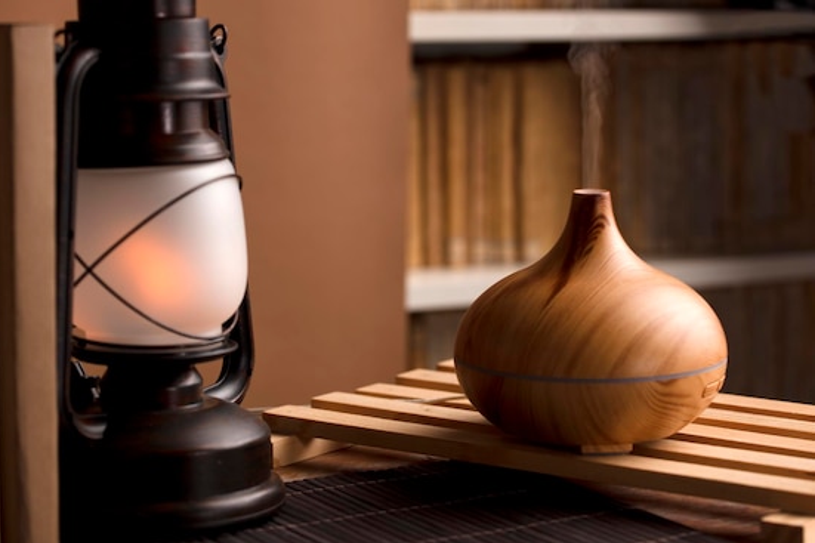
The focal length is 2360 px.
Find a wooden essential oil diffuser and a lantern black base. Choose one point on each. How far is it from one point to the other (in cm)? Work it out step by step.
Wooden essential oil diffuser: at (590, 343), depth ≈ 118.6 cm
Lantern black base: at (164, 463), depth ≈ 115.8 cm
Difference across the image ≈ 22.0 cm
Depth difference = 118.6 - 115.8 = 2.8 cm
Total distance = sqrt(difference across the image^2 + depth difference^2) = sqrt(22.0^2 + 2.8^2) = 22.2 cm
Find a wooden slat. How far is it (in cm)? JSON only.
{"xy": [404, 412], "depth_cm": 132.5}
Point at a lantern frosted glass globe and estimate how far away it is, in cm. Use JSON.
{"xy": [159, 253], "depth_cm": 116.1}
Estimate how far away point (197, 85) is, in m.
1.170
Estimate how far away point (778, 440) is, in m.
1.260
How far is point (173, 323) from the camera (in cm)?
117.5
